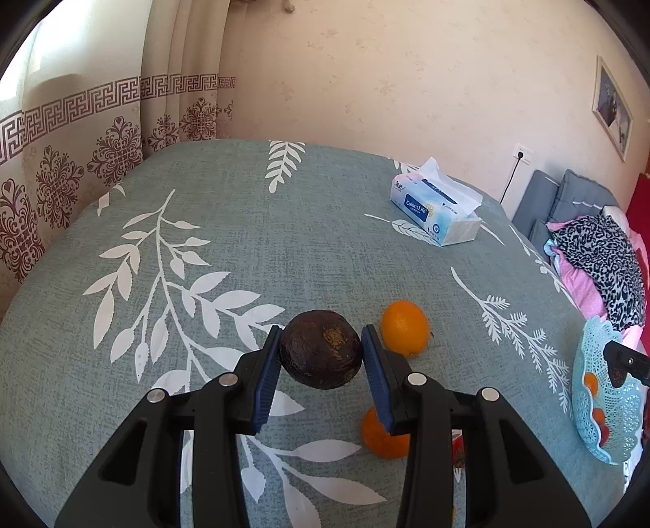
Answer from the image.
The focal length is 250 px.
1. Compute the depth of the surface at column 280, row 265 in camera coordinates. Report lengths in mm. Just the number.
228
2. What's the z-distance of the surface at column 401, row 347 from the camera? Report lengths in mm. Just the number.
169
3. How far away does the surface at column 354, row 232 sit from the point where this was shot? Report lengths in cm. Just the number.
28.9
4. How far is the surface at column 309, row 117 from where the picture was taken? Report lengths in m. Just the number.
0.908
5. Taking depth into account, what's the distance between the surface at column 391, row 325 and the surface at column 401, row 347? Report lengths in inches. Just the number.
0.7
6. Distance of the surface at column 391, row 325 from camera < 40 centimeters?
yes
